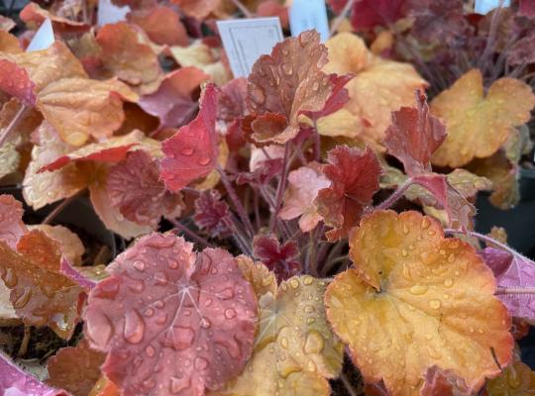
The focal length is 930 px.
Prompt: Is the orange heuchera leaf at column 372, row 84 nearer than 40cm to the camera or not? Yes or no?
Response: no

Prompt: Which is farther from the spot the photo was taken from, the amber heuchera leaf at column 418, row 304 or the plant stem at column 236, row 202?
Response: the plant stem

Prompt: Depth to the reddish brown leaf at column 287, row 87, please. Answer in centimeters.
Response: 47.3cm

